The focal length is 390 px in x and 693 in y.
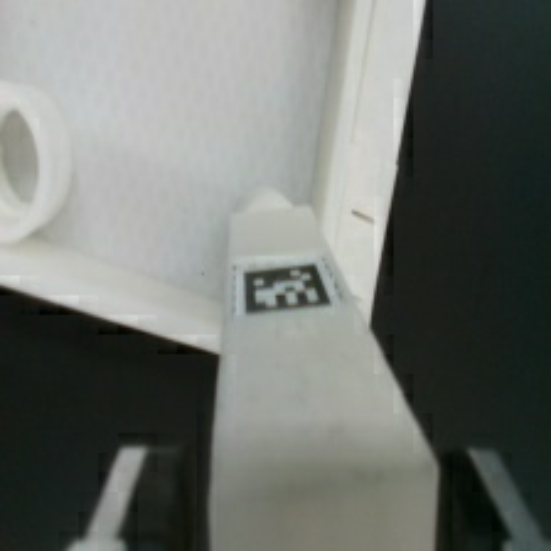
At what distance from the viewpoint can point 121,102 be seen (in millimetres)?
167

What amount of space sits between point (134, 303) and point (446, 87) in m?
0.155

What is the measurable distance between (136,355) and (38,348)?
0.042 meters

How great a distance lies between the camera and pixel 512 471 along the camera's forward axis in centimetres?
22.6

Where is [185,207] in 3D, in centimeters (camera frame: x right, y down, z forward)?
(-4.3, -1.6, 17.7)

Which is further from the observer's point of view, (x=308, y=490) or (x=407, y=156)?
(x=407, y=156)

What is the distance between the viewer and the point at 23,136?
0.530ft

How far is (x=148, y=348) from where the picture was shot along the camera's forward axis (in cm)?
18.4

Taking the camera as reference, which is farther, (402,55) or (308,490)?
(402,55)

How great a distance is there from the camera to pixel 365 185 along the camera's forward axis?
0.530ft

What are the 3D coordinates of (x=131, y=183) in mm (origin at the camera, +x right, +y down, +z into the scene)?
(-65, -22, 172)

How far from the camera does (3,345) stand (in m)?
0.174

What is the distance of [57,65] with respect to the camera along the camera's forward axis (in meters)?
0.161

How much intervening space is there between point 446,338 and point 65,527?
200mm

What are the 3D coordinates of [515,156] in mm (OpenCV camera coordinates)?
(122, -33, 201)

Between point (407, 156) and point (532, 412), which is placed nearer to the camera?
point (407, 156)

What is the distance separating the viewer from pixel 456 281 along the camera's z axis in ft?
0.672

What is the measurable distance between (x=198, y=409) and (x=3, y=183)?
99 millimetres

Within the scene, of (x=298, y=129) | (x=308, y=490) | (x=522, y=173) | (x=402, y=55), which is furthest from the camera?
(x=522, y=173)

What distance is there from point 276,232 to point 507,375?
16.5 centimetres

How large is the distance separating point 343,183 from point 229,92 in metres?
0.056

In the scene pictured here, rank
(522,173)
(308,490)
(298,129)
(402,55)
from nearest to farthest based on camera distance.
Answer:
(308,490) → (402,55) → (298,129) → (522,173)

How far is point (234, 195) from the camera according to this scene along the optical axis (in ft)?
0.590
